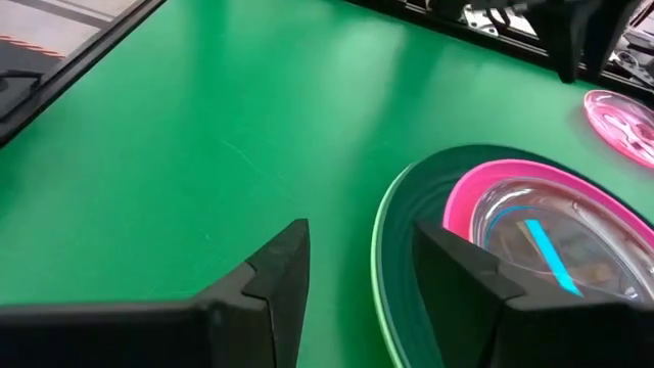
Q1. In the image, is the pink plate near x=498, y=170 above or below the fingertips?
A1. Above

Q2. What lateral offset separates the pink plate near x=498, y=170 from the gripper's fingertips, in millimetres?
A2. Right by 117 mm

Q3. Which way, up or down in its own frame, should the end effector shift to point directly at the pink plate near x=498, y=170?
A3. Down

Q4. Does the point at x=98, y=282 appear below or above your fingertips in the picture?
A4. Below

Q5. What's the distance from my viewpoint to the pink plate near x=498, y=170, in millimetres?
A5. Approx. 247 mm

